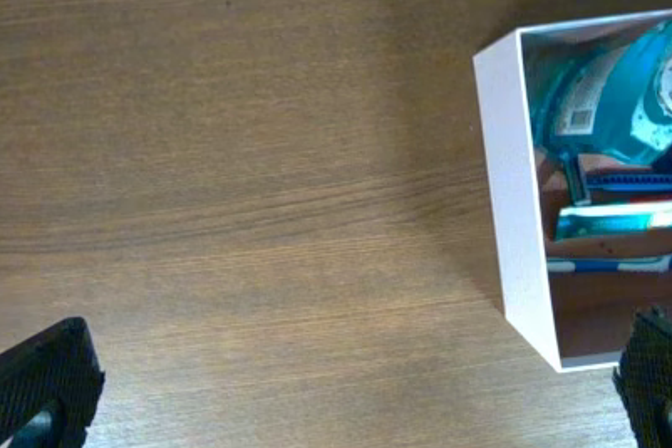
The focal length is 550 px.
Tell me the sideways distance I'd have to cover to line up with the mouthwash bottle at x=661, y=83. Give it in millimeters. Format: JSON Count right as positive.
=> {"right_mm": 138}
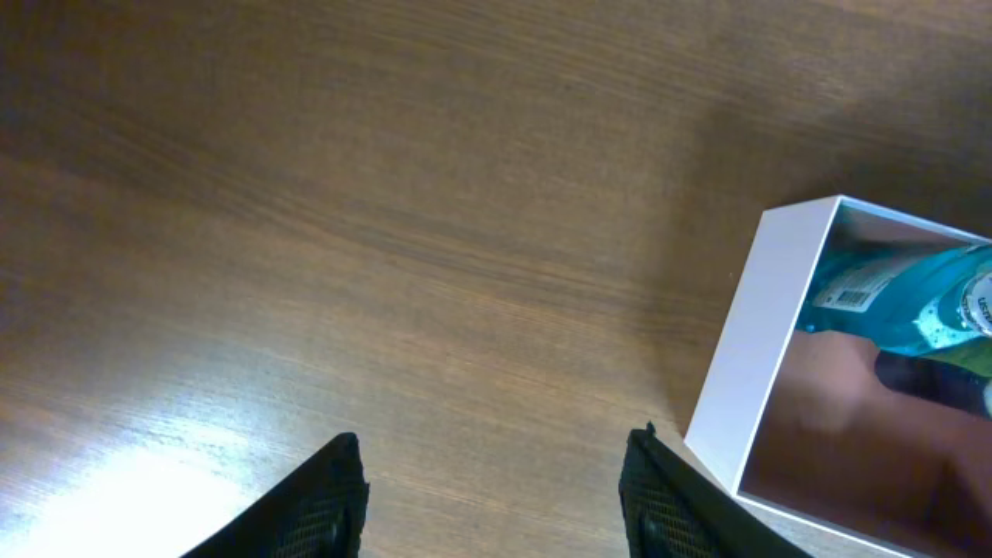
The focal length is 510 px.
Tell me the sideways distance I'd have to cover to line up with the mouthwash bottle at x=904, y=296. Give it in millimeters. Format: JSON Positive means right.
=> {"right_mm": 218}
